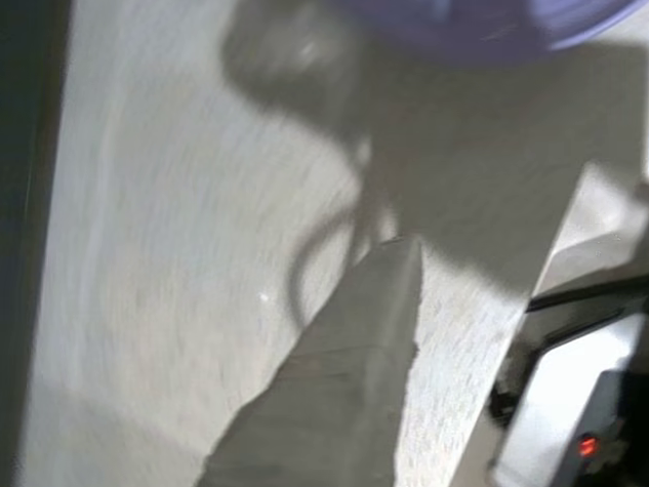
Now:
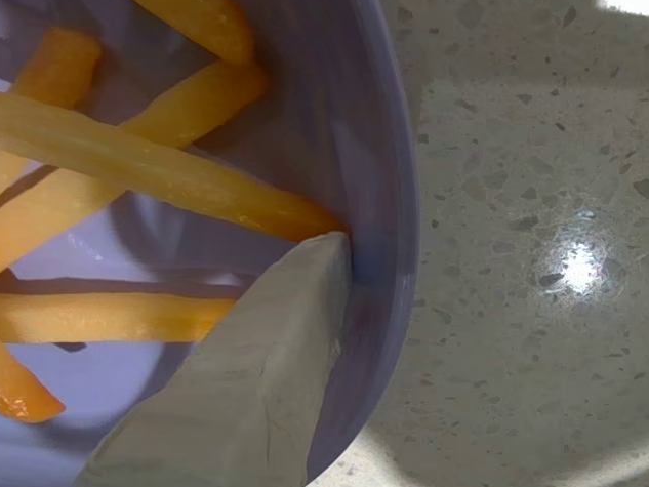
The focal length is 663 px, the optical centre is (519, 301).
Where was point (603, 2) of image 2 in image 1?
out of view
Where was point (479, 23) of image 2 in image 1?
out of view
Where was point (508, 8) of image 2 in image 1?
out of view
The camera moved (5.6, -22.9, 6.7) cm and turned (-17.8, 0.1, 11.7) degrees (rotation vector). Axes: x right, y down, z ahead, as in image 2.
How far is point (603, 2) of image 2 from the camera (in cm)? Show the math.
In image 1: out of view, so can't triangulate
Depth ≈ 10.9 cm
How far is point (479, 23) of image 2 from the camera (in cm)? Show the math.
In image 1: out of view, so can't triangulate
Depth ≈ 11.1 cm
